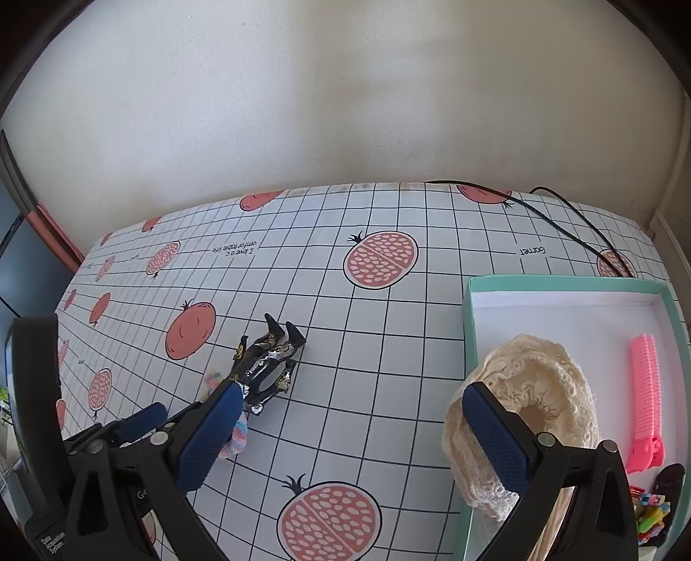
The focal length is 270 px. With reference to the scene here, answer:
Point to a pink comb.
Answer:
(644,397)

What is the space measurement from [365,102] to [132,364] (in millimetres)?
426

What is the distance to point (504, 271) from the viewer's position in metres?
0.197

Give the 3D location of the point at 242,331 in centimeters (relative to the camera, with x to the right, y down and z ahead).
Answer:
(-9.3, 2.3, 21.6)

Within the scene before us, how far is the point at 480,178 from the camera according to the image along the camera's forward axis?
1.035 ft

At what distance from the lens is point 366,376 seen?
175mm

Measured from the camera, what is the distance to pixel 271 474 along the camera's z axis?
0.480 ft

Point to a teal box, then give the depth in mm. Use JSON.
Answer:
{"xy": [470, 323], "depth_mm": 151}

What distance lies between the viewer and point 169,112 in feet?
0.948

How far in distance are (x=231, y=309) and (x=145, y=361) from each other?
0.125 m

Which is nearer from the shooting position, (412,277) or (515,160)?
(412,277)

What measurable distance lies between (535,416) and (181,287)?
0.348m

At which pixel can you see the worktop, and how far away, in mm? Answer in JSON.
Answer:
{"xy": [389, 345], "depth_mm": 184}

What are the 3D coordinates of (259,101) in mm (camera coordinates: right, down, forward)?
(-131, -290, 280)

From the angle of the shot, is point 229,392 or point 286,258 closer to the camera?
point 229,392

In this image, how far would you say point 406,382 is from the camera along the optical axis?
16.7cm

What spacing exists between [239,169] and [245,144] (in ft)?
0.171

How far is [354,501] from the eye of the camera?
12.9cm

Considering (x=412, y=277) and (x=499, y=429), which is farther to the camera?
(x=412, y=277)

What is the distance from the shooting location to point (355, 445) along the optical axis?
150 mm
